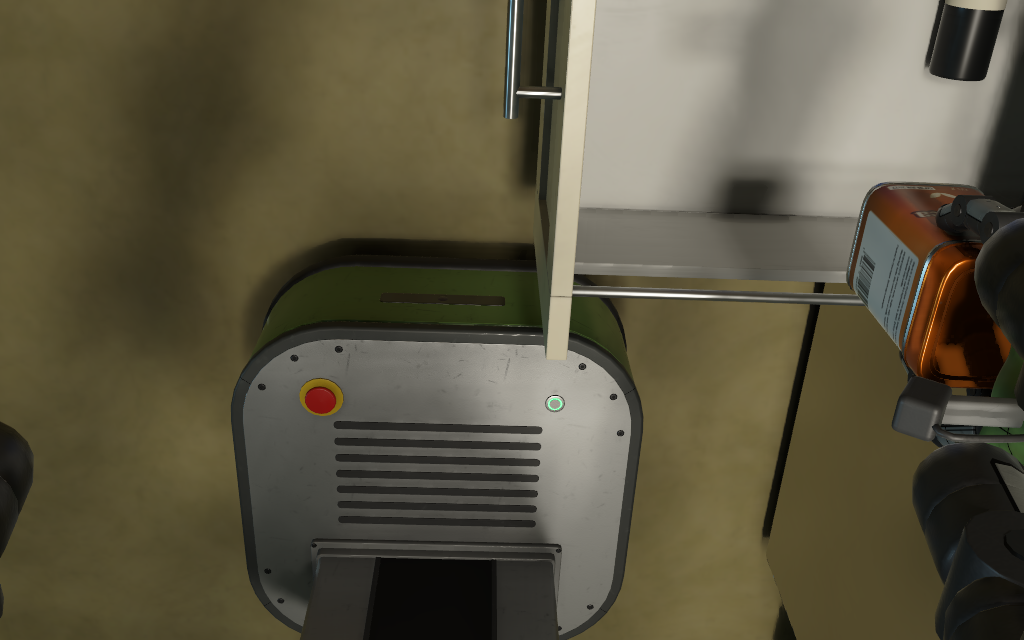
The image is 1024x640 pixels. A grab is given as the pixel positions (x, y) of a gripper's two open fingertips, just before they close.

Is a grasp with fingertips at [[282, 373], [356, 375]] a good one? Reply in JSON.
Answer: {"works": false, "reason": "misses"}

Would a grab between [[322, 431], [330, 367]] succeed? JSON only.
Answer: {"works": true}

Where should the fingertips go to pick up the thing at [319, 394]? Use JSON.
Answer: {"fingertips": [[283, 396], [356, 399]]}

